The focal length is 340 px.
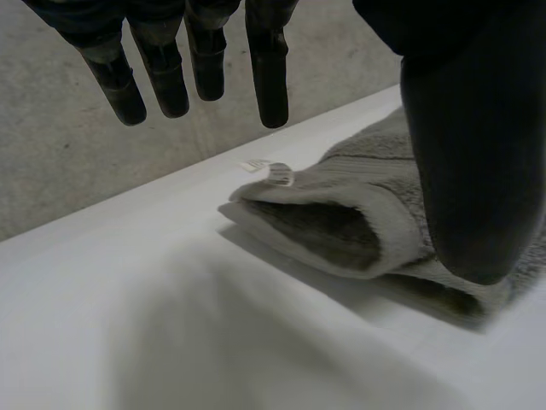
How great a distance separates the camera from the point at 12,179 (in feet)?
1.601

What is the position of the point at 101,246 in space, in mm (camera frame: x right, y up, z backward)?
(-217, -49, -421)

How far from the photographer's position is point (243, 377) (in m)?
0.233

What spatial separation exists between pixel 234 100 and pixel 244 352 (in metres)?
0.508

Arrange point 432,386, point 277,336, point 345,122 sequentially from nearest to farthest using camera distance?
point 432,386 → point 277,336 → point 345,122

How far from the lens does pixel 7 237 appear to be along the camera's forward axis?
19.53 inches

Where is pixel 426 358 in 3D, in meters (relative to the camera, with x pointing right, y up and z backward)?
(0.103, -0.101, -0.223)

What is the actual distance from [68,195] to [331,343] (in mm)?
481

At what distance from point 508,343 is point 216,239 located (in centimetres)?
28.1

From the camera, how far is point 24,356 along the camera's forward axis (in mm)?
280

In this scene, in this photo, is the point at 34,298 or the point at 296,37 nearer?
the point at 34,298

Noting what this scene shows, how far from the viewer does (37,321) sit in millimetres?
317

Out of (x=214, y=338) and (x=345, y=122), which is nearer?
(x=214, y=338)

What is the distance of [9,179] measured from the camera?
48.6 cm

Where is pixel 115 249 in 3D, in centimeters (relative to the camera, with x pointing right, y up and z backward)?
(-19.3, -5.1, -40.8)

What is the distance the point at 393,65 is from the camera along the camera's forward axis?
0.852 metres

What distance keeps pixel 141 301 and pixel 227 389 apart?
13.5 cm

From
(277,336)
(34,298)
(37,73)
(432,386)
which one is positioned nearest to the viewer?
(432,386)

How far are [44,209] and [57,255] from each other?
13.7 cm

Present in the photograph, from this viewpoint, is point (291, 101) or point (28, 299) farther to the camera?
point (291, 101)

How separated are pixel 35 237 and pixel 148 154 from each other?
0.212 m

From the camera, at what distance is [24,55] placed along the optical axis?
46.6 cm

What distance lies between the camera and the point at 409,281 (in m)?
0.281
